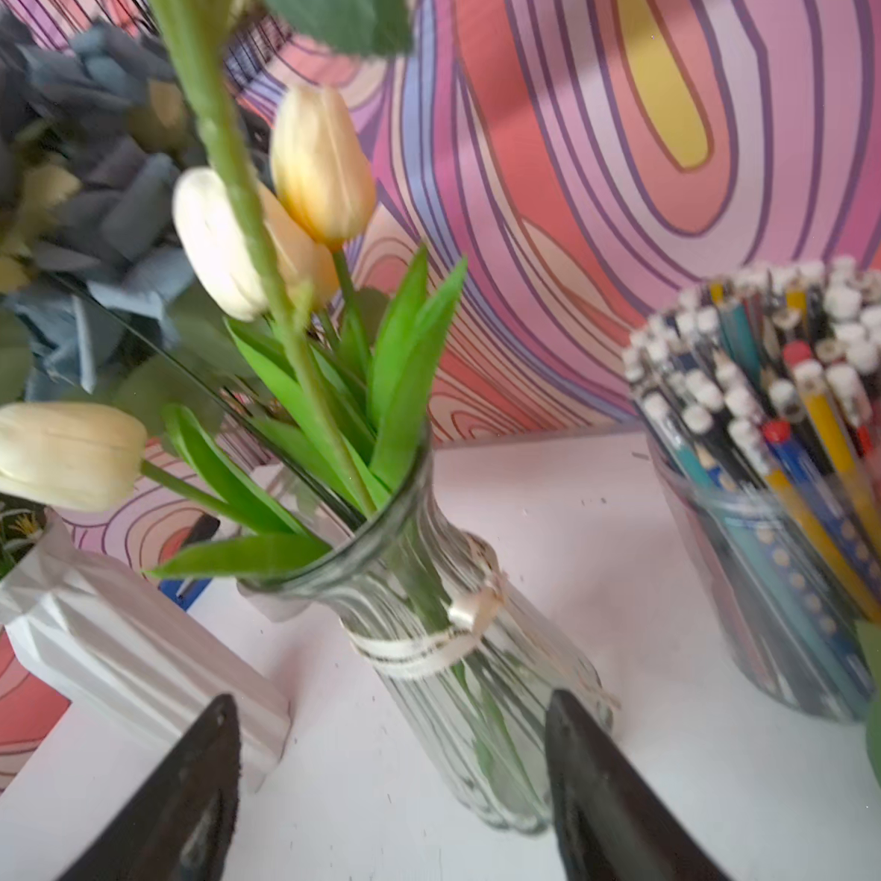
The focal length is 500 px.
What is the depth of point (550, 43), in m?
0.335
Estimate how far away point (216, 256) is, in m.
0.153
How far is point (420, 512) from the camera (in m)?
0.192
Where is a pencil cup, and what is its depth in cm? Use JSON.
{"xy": [785, 553], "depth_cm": 19.0}
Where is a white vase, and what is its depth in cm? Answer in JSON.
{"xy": [99, 633], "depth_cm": 33.1}
